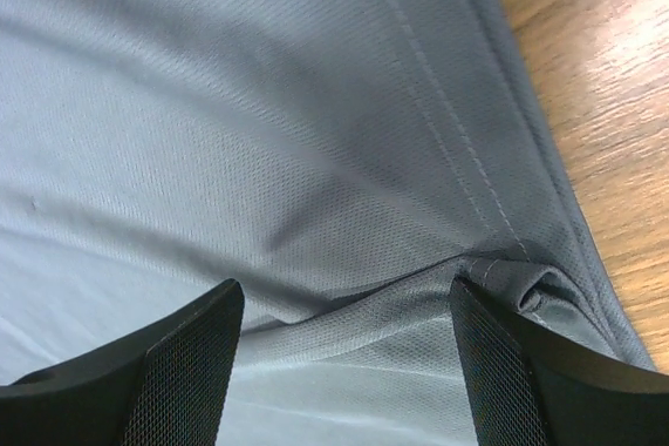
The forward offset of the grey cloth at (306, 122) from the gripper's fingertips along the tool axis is 0.021 m.
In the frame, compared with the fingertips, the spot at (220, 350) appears lower.
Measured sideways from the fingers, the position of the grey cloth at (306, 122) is 0.009 m to the left.
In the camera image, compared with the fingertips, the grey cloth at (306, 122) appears higher.
